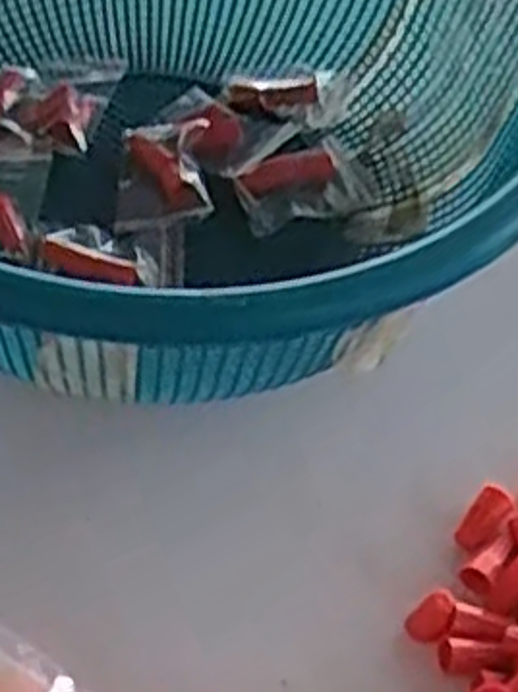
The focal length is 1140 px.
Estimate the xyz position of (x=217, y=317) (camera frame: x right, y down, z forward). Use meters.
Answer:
(-0.011, -0.007, 0.300)

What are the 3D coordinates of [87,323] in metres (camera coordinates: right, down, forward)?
(-0.045, -0.006, 0.296)

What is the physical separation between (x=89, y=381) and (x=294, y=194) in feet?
0.503

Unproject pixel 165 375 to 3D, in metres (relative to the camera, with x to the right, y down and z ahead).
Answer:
(-0.030, 0.010, 0.359)

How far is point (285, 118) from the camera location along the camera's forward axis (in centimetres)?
49.8

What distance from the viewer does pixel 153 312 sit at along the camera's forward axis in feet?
0.977

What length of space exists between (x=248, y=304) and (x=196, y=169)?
0.597ft

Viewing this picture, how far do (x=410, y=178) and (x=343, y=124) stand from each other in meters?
0.044

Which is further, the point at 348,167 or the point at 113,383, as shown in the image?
the point at 348,167

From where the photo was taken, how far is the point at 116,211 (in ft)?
1.520

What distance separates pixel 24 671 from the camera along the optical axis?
1.078 feet

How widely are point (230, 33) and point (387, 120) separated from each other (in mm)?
87

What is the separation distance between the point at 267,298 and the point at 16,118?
0.227 meters

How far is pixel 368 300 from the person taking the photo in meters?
0.313

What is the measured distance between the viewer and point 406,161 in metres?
0.488

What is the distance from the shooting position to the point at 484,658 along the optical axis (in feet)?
1.175

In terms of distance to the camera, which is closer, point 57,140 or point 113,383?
point 113,383

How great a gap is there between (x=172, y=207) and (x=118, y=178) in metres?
0.030

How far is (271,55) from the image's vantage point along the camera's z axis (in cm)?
53.2

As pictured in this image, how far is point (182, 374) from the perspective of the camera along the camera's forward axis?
1.177 feet
